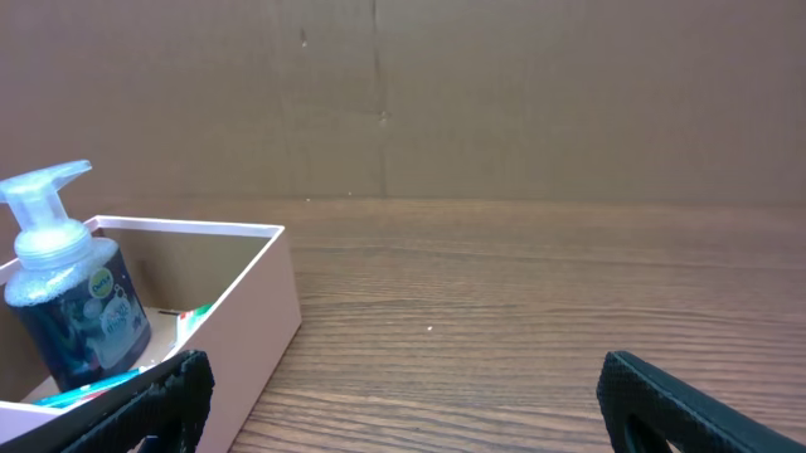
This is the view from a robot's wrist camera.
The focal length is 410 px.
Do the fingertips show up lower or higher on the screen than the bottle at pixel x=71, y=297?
Lower.
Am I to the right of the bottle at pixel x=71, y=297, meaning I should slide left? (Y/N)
Y.
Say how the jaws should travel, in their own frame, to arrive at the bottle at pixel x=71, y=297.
Left by 0.233 m / down by 0.094 m / forward by 0.165 m.
